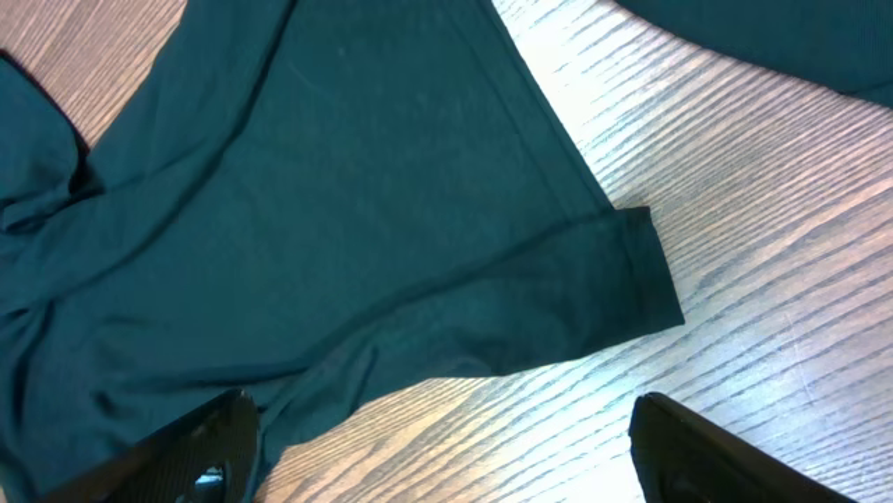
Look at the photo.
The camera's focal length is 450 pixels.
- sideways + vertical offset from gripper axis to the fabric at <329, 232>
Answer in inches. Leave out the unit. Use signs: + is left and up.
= [+3.0, -1.7]
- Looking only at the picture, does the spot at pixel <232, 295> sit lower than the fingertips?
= no
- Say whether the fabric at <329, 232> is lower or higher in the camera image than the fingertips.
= higher
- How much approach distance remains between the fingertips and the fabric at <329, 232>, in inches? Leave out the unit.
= 8.0
